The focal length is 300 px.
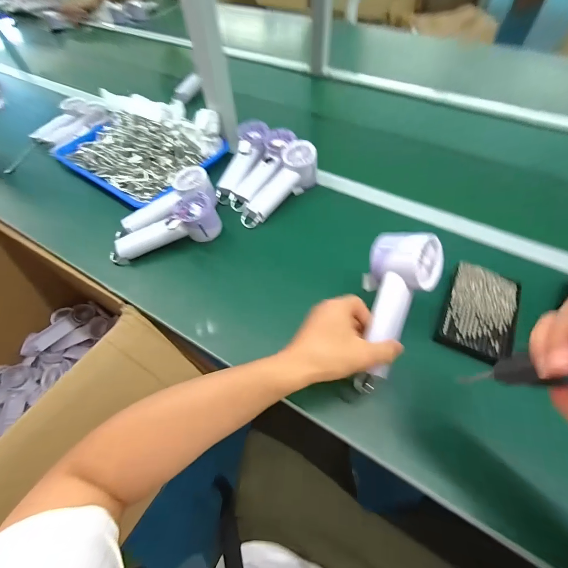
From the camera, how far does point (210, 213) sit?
0.506 meters

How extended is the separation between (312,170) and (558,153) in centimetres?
75.4

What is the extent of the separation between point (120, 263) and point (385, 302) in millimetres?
445

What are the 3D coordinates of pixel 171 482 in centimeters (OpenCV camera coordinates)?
(-35.4, 62.8, 92.9)

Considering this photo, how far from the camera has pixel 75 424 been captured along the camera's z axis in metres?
0.465

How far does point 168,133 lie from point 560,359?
75.2 centimetres

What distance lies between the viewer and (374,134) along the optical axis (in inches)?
39.59

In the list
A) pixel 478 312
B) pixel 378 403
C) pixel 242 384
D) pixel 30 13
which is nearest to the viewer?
pixel 242 384

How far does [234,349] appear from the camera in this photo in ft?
1.855

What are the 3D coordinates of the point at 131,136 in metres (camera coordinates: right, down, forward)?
(-0.329, -0.317, 0.641)

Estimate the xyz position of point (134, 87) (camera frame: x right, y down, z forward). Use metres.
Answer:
(-0.831, -1.090, 1.657)

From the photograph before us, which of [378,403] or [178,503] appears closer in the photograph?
[378,403]

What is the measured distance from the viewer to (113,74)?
5.295ft

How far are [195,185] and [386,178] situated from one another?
772 mm

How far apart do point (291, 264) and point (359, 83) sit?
0.687 m

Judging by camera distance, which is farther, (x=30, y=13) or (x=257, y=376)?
(x=30, y=13)

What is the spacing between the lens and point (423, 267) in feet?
1.116

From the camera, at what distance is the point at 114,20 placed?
1.242 m

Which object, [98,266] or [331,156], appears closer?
[98,266]

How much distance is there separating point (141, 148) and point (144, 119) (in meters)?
0.096

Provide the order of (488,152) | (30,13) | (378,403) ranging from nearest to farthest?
(378,403)
(488,152)
(30,13)

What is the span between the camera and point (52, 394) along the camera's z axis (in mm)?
431

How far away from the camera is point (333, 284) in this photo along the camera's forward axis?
588mm
